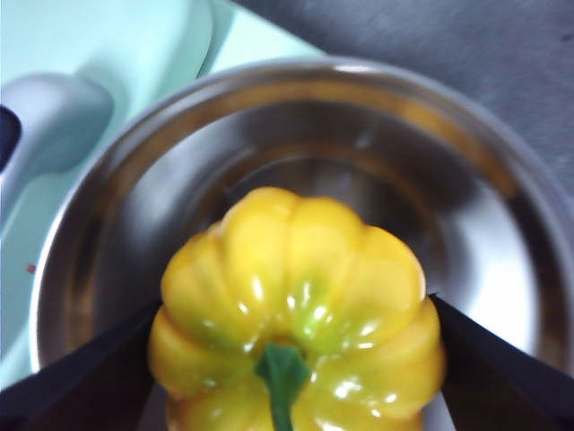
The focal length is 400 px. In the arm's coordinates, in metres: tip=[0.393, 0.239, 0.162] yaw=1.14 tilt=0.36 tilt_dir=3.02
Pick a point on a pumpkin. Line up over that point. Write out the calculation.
Pumpkin: pixel (296, 333)
Where the gripper would land: (297, 311)
Gap right in the image ≈ 0.003 m
Gap up in the image ≈ 0.003 m
Image right, in the arm's axes = (cos(yaw), sin(yaw)) = (cos(1.14), sin(1.14)) = (0.418, 0.909)
Image up, in the arm's axes = (-sin(yaw), cos(yaw)) = (-0.909, 0.418)
Move = gap right · image right + gap up · image up = 0.003 · (0.418, 0.909) + 0.003 · (-0.909, 0.418) = (-0.001, 0.004) m
New position = tip + move = (0.393, 0.239) + (-0.001, 0.004) = (0.392, 0.243) m
Length of the move = √((-0.001)² + 0.004²) = 0.004 m
Lined up before moving (within 0.02 m)? 0.004 < 0.02, so yes
